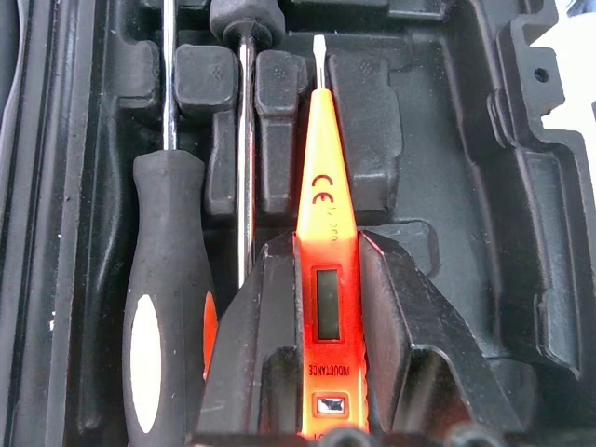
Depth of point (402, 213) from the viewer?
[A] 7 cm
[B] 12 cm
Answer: B
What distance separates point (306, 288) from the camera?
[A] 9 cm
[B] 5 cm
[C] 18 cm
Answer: A
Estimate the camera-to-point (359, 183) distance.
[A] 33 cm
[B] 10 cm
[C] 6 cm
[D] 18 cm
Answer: B
